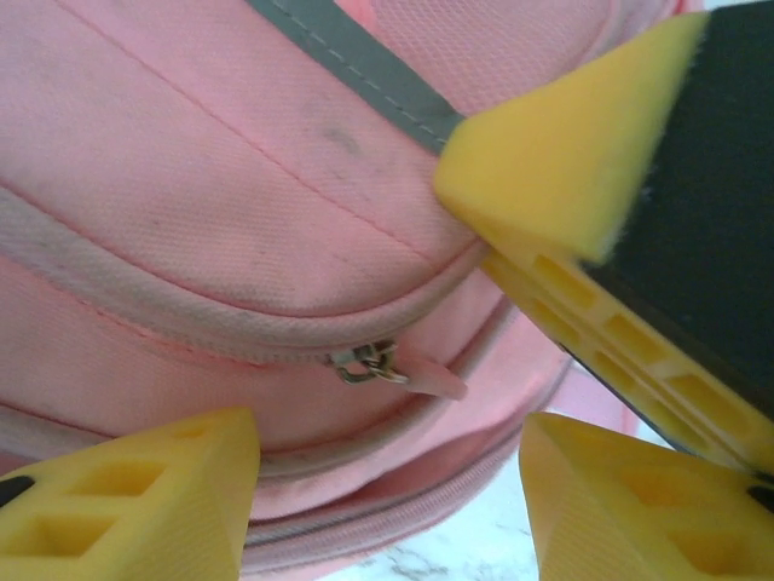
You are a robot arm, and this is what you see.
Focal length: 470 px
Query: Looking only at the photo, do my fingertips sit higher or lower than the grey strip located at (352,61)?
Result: Lower.
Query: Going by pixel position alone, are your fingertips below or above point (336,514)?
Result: Above.
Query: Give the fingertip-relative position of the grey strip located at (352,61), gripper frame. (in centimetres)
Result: Left: 0.7cm, up: 6.7cm, forward: 2.5cm.
